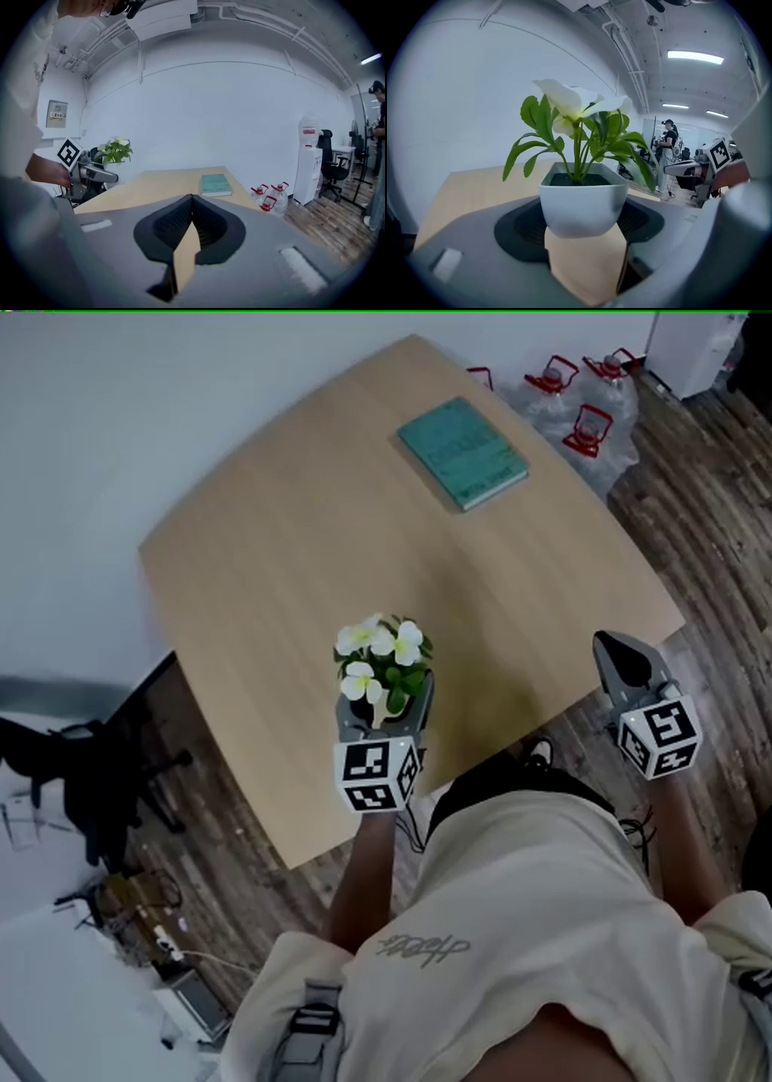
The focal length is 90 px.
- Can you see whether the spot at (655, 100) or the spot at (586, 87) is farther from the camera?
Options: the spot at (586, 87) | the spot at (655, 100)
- the spot at (655, 100)
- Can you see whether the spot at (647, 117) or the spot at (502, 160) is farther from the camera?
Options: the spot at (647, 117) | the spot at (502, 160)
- the spot at (647, 117)
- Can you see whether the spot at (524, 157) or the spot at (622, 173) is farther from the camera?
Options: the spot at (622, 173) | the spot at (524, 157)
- the spot at (622, 173)
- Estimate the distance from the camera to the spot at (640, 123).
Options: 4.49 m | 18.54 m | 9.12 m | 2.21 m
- 4.49 m
